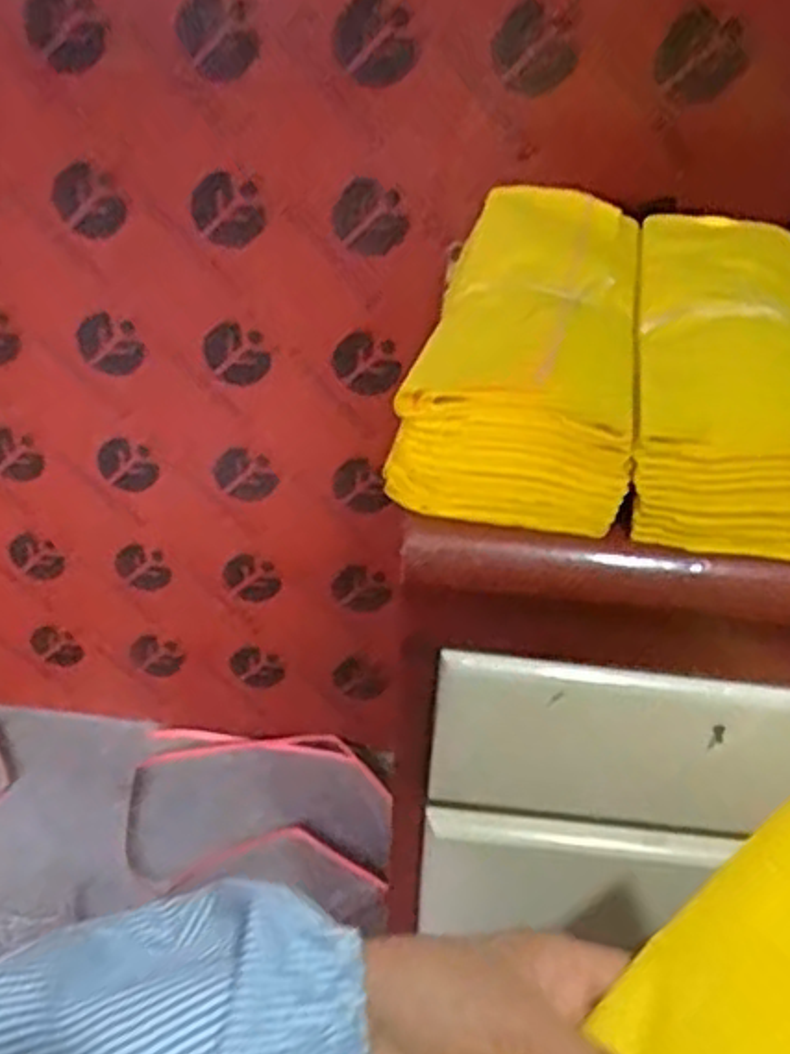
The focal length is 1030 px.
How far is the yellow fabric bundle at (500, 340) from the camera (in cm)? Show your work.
Edge pixels: (511, 185), (511, 527)
True span ≈ 22.2 cm
Span in pixels = 527 − 185 = 342 px
Depth = focal length × true span / span in pixels = 1030 × 22.2 / 342 = 66.9 cm
